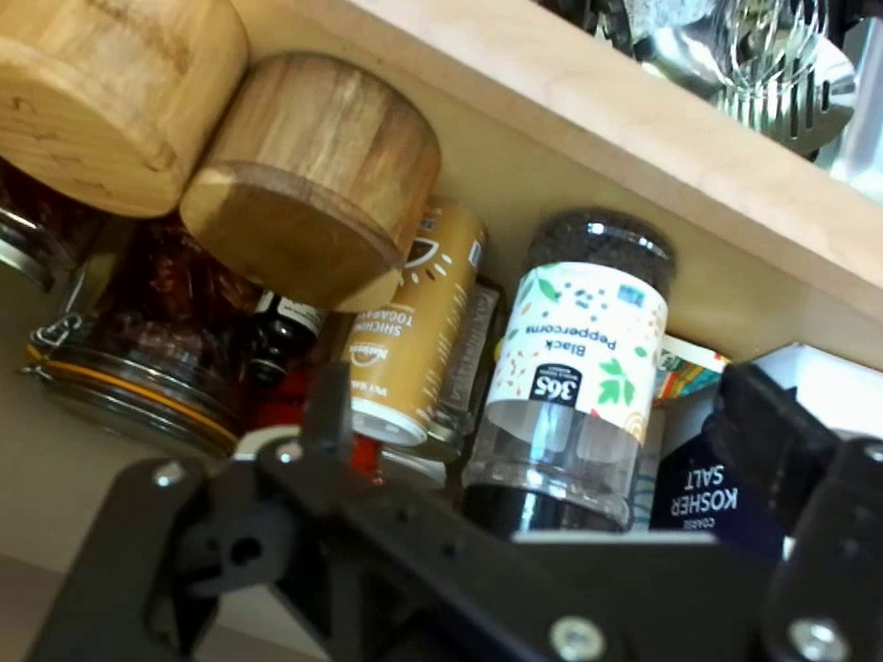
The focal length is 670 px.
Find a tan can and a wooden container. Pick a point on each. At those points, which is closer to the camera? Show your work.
Tan can: pixel (401, 341), depth ≈ 29.5 cm
Wooden container: pixel (315, 177), depth ≈ 24.1 cm
Comparison: 24.1 < 29.5
Answer: wooden container
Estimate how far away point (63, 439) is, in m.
0.424
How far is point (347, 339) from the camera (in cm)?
31.2
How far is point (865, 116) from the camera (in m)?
0.564
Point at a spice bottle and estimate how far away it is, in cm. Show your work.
Location: (568, 403)
Edges: (498, 363), (653, 390)
Size in pixels = √((653 − 498)² + (390 − 363)²) = 157 px
True size ≈ 6.3 cm
Depth = focal length × true size ÷ size in pixels = 670 × 6.3 ÷ 157 = 26.9 cm
